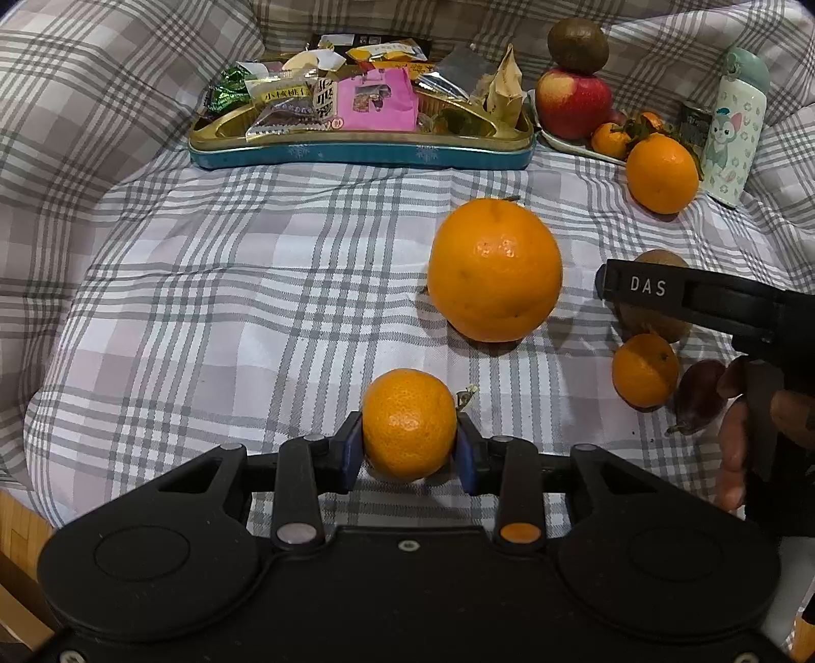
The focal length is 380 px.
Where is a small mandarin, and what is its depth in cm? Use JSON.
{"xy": [409, 424], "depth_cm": 12.4}
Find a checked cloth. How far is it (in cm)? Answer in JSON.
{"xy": [204, 286], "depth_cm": 20.5}
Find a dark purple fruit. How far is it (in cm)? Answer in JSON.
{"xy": [701, 390], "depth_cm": 16.2}
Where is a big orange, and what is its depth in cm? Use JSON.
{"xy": [494, 269], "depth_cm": 15.5}
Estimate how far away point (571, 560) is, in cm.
5.0
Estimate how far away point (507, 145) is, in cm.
25.9
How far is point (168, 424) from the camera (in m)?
0.163
